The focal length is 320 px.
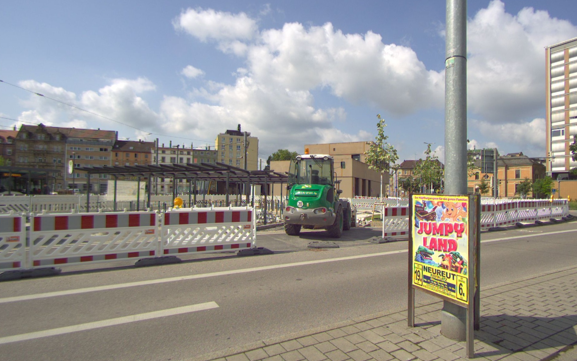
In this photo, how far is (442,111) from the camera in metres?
2.85

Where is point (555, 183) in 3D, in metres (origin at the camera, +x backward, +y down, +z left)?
(-66.61, 0.54, -57.58)

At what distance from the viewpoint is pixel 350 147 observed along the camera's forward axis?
39630 mm

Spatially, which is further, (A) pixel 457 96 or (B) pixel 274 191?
(B) pixel 274 191

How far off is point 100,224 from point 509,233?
481 inches

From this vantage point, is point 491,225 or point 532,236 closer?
point 532,236

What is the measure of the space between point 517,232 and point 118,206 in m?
20.1

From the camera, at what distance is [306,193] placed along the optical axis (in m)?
9.88

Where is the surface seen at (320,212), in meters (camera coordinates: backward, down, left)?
(-9.71, 0.95, -0.97)

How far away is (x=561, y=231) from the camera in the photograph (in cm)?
1133

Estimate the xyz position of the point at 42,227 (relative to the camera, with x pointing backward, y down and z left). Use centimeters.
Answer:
(-586, 82, 444)

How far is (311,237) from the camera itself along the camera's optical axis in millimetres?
9787

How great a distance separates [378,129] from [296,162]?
9.22 meters

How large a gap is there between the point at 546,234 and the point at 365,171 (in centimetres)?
2570

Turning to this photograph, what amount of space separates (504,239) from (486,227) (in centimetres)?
340

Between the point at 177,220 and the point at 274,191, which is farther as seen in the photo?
the point at 274,191

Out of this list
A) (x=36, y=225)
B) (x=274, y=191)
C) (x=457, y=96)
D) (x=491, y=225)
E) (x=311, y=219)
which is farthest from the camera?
(x=274, y=191)

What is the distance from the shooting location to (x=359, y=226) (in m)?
12.6

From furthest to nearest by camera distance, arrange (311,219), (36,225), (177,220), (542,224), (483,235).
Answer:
1. (542,224)
2. (483,235)
3. (311,219)
4. (177,220)
5. (36,225)

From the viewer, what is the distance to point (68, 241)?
8.64 meters

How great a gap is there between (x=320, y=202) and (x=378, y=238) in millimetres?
2063

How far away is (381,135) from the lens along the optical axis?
731 inches

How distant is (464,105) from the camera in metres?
2.83
